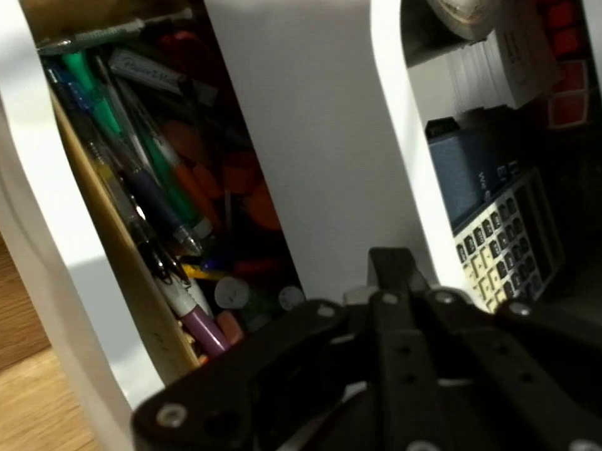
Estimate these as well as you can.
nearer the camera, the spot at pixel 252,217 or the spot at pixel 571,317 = spot at pixel 571,317
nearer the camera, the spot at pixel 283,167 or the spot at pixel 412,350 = spot at pixel 412,350
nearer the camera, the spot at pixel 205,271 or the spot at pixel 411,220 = spot at pixel 411,220
